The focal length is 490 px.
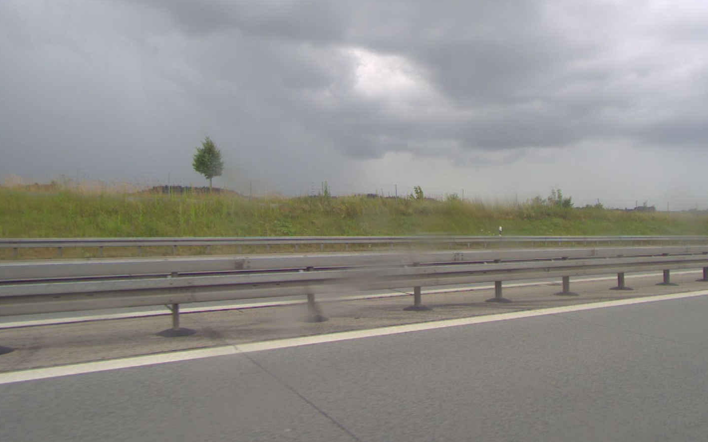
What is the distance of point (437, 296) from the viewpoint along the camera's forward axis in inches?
379

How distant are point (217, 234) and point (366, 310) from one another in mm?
13769

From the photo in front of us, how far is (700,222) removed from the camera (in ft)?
154

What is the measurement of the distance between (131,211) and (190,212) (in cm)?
256

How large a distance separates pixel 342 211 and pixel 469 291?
17123 mm

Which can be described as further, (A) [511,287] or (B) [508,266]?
(A) [511,287]

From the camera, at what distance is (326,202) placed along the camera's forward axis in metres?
27.2

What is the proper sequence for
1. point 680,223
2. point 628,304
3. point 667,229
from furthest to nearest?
point 680,223 > point 667,229 > point 628,304

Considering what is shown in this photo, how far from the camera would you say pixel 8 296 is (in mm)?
5207

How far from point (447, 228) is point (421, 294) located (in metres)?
19.2

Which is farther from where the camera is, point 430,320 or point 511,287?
point 511,287

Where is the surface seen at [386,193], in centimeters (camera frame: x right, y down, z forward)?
(200, -160, 2999)

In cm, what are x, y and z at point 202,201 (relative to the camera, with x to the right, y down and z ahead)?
(-743, -94, 2379)

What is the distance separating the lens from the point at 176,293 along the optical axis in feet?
19.6

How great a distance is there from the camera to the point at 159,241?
1909 cm

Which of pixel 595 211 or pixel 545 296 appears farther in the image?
pixel 595 211

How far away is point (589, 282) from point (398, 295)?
5.18 m

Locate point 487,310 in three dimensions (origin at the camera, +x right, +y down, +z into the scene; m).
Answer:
(2.08, 1.34, 7.73)

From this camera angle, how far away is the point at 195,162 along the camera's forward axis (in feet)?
98.8

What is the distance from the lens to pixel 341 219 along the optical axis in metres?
26.6

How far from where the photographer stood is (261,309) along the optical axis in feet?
27.2

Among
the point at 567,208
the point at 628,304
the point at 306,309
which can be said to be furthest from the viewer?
the point at 567,208

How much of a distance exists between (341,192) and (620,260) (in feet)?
62.2
